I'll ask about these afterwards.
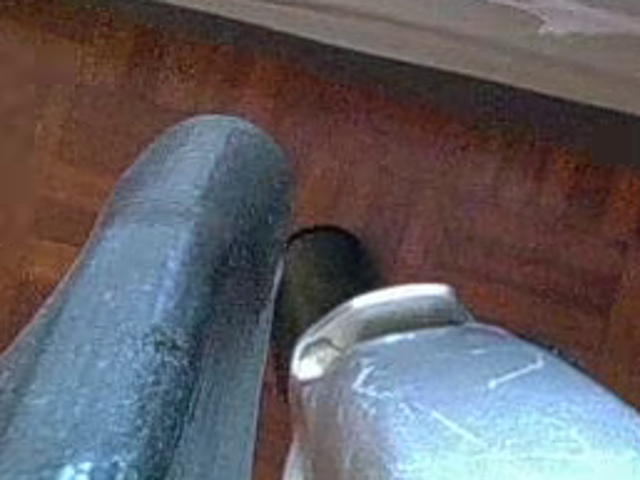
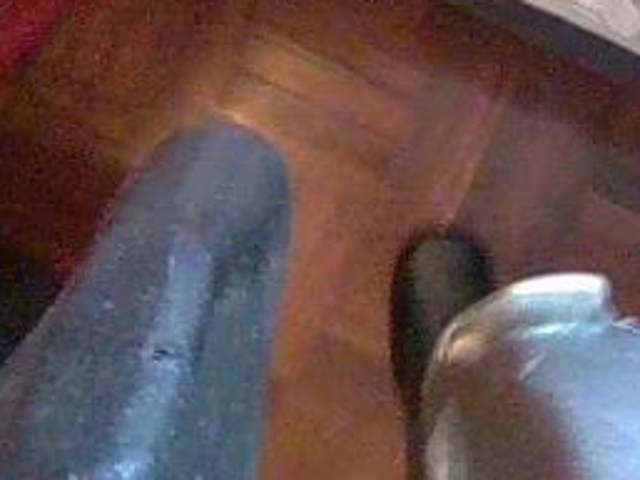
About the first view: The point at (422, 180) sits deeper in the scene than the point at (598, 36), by 38.1 centimetres.
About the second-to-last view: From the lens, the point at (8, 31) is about 66.3 centimetres away.
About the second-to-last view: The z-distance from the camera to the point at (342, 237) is 67.7 centimetres.
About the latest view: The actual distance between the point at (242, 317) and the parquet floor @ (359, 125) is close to 58.9 centimetres.
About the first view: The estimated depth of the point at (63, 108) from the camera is 66.4 centimetres.
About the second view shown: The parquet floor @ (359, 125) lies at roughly 66.3 centimetres from the camera.
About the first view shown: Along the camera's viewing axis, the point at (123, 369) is 6.4 centimetres out.
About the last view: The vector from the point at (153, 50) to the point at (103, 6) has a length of 4.3 centimetres.
